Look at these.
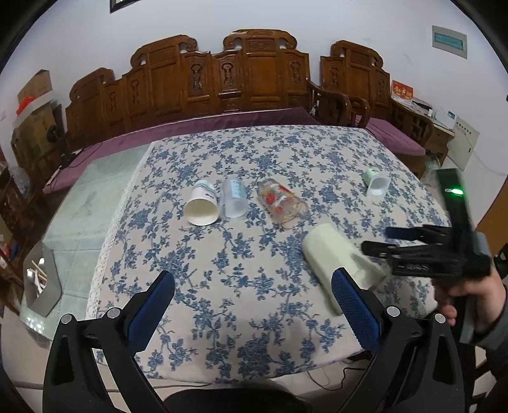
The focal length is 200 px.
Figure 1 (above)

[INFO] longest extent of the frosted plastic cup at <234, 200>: 0.086 meters
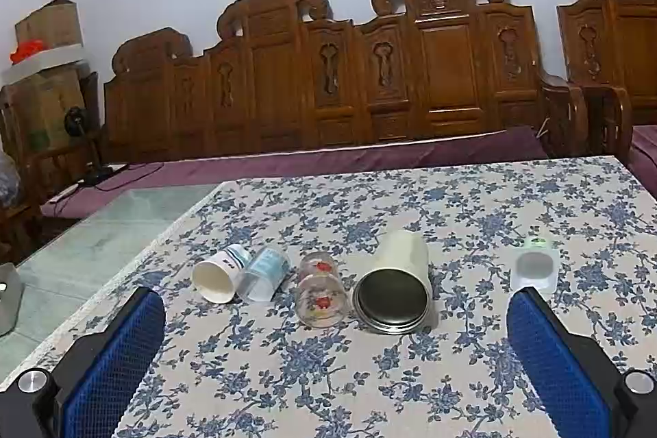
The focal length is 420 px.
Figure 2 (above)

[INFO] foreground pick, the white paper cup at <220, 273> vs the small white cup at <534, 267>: the small white cup
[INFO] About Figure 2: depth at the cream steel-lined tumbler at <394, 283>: 0.475 meters
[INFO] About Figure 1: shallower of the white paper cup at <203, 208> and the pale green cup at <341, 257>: the pale green cup
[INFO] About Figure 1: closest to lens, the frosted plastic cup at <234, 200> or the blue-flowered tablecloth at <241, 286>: the blue-flowered tablecloth
